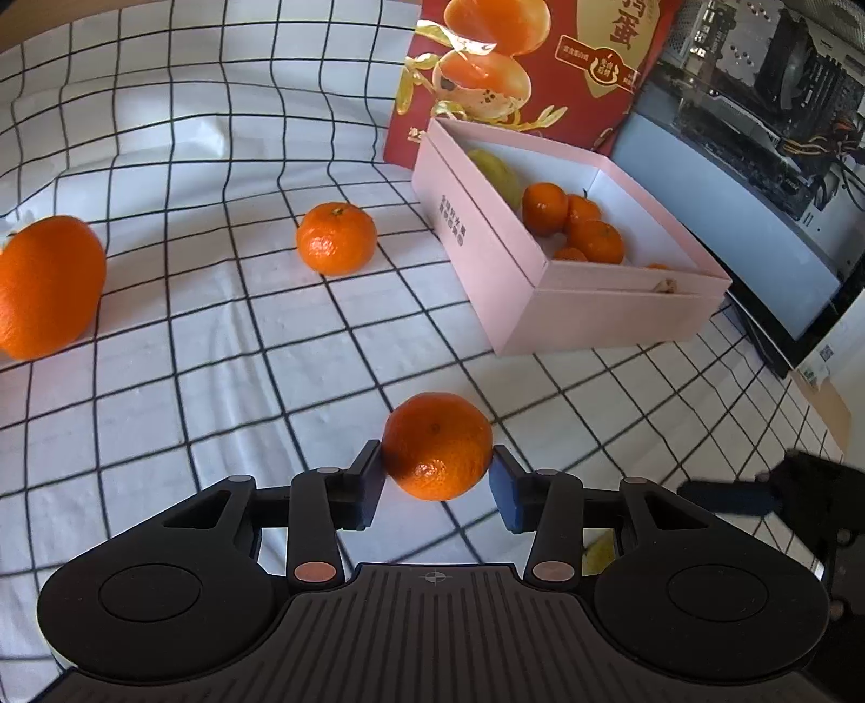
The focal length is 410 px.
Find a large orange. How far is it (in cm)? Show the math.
Location: (437, 440)
Edges: (381, 446), (491, 446)
Size in pixels = 491 − 381 = 110 px
Physical size ≈ 3.7 cm
Distance from the camera = focal length × physical size ÷ size in pixels = 410 × 3.7 ÷ 110 = 13.8 cm
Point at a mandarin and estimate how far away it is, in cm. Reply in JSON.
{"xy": [338, 238], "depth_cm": 21.0}
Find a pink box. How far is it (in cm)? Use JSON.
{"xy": [533, 301], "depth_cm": 19.4}
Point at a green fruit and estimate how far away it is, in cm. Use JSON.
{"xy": [506, 179], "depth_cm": 27.1}
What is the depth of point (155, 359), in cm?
16.8
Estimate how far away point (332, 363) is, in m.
0.20
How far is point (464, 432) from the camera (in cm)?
13.0
